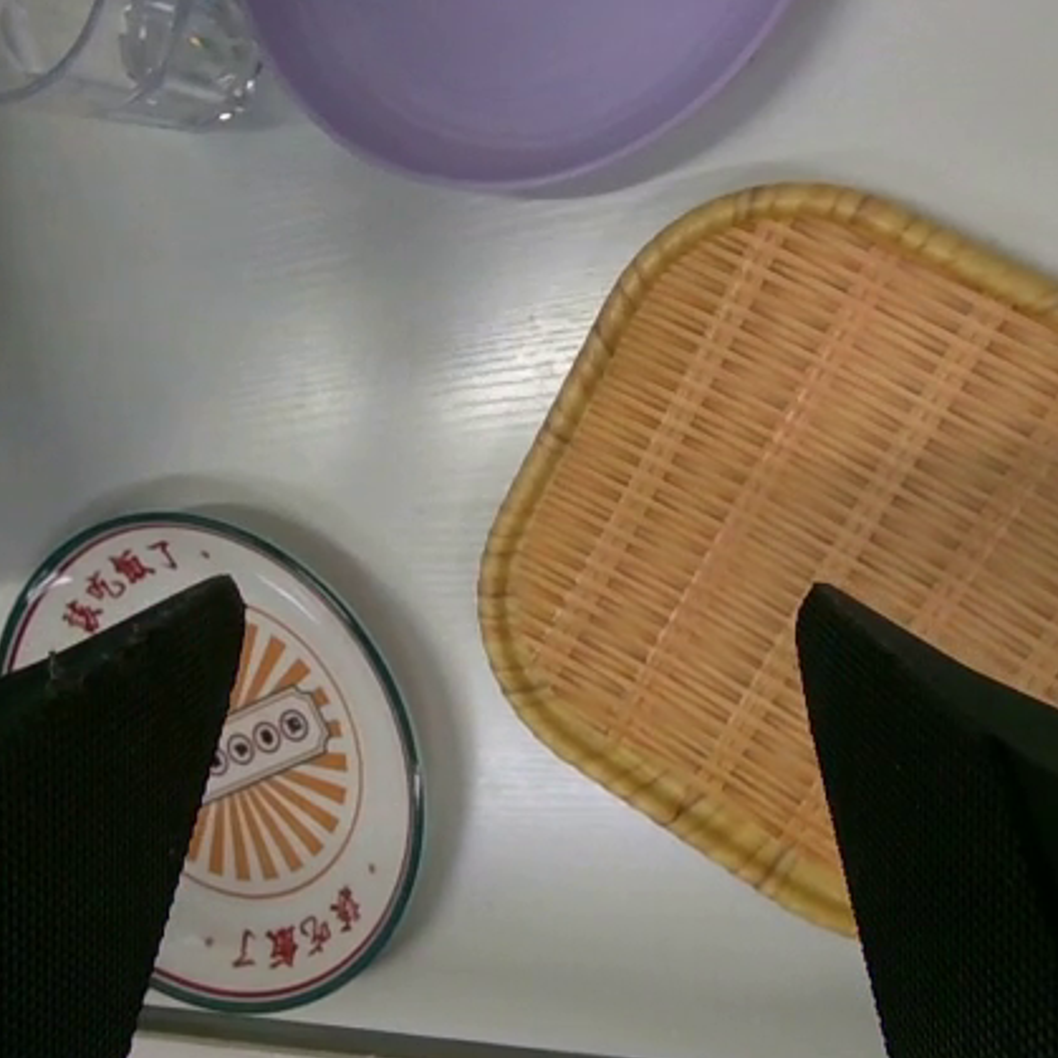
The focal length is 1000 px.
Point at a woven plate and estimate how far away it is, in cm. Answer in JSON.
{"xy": [887, 508], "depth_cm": 29.7}
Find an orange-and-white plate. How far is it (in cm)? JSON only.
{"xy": [231, 786], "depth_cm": 39.1}
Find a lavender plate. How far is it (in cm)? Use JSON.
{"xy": [521, 3], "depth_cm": 31.8}
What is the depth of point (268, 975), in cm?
38.2
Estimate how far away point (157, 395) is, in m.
0.386
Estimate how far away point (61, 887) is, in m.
0.095
